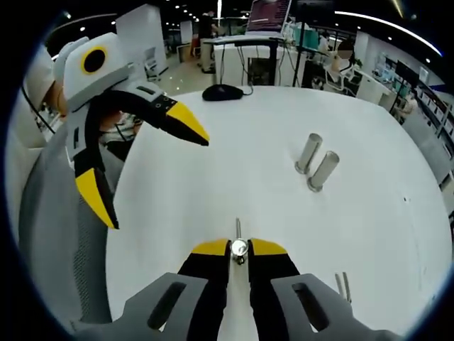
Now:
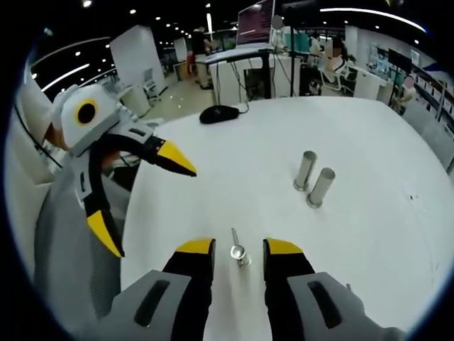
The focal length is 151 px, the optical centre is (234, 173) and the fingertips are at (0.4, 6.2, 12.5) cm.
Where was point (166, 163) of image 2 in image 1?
[174, 127]
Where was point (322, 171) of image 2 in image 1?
[327, 154]
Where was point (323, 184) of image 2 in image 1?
[327, 167]
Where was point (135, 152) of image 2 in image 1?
[139, 113]
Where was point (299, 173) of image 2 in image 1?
[301, 155]
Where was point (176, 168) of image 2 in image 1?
[184, 134]
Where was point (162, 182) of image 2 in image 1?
[160, 155]
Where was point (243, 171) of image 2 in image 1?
[245, 149]
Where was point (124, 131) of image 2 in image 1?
[131, 88]
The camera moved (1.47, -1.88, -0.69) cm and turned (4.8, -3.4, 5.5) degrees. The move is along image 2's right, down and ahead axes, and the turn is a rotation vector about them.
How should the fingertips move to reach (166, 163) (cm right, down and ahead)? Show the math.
Same point in image 1: (174, 127)
Lens distortion: too large to triangulate
Depth ≈ 14.3 cm
Right of the camera ≈ -7.0 cm
Down from the camera ≈ -1.1 cm
Offset = (right, down, depth) - fingertips = (-7.0, -1.1, 14.3) - (0.4, 6.2, 12.5) = (-7.4, -7.3, 1.8) cm
Between the fingers? no
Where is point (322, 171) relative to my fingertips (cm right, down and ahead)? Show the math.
Same point in image 1: (327, 154)
Lens distortion: too large to triangulate
Depth ≈ 15.9 cm
Right of the camera ≈ 10.5 cm
Down from the camera ≈ -0.2 cm
Offset = (right, down, depth) - fingertips = (10.5, -0.2, 15.9) - (0.4, 6.2, 12.5) = (10.1, -6.4, 3.4) cm
Between the fingers? no
